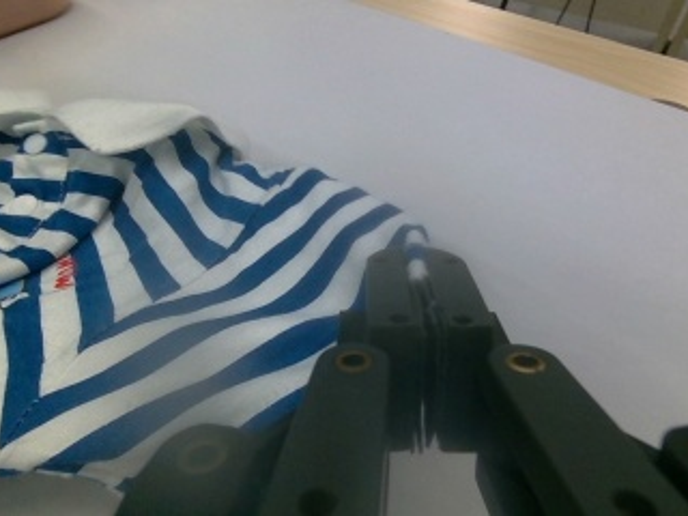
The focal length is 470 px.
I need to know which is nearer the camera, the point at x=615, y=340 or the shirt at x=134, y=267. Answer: It's the point at x=615, y=340.
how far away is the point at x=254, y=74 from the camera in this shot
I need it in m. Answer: Around 0.302 m.
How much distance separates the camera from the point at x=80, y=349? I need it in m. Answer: About 0.171 m.
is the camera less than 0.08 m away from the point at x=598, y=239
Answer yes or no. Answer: no
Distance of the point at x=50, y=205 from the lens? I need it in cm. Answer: That's 21.3 cm.
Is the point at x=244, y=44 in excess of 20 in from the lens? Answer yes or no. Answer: no
